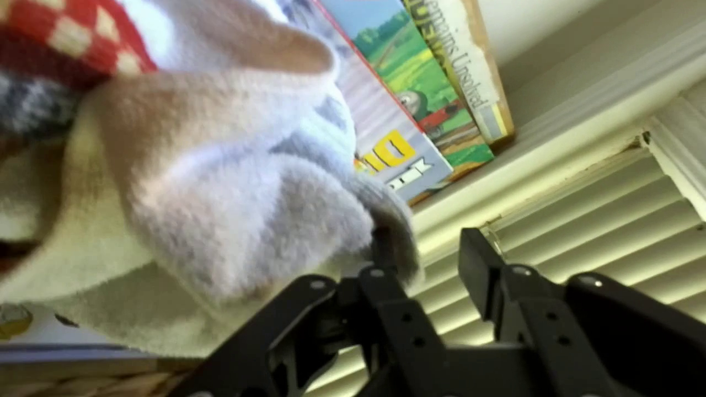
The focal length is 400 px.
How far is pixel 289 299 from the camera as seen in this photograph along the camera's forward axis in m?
0.11

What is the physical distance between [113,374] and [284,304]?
0.20m

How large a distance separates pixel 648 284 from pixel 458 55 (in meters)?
0.21

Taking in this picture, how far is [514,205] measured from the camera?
328mm

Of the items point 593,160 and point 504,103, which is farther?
point 593,160

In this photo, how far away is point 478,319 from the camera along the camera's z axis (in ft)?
1.05

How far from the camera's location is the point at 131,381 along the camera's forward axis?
252mm

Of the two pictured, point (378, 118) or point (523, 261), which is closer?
point (378, 118)

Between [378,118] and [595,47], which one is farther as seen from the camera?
[595,47]

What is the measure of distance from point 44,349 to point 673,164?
42.0 centimetres

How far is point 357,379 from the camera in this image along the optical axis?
371 millimetres

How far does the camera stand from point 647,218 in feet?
0.94

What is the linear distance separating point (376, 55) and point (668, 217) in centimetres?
24.2

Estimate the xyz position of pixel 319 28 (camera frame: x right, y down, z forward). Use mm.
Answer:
(-14, -66, 156)

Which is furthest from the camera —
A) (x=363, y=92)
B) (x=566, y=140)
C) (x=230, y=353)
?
(x=566, y=140)

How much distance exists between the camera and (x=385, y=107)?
8.06 inches

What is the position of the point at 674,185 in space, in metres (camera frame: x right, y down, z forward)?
(0.224, -0.011, 0.284)

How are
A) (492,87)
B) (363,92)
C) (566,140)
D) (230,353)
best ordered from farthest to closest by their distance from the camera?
(566,140) > (492,87) > (363,92) > (230,353)

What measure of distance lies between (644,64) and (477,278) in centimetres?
22.5

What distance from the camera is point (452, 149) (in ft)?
0.86

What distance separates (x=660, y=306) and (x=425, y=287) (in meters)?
0.24

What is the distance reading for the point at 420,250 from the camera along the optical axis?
0.35 metres

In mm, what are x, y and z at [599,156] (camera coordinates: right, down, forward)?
(188, -34, 310)
